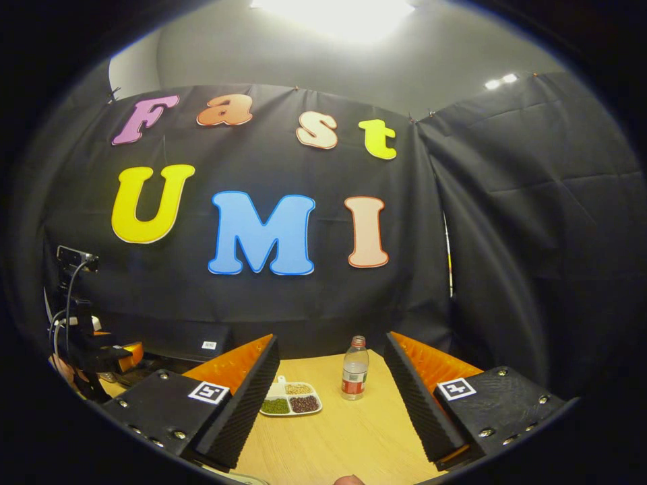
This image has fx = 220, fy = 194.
depth reading for the spot at pixel (383,258) (centimetres): 74.5
estimated 3D distance, the spot at pixel (383,258) to the spot at pixel (233,114) (centimetres): 83.8
the spot at pixel (233,114) depth (from camera) (centimetres): 62.5
the spot at pixel (226,141) distance from viewpoint (centimetres): 60.7
range to the spot at pixel (422,281) (centimetres): 77.2
farther one between the spot at pixel (433,282) and the spot at pixel (325,349): spot at pixel (433,282)
point-to-point distance the spot at pixel (325,349)–the spot at pixel (422,281) (centimetres): 46.9
the spot at pixel (376,403) distance from lens (centimetres): 37.0
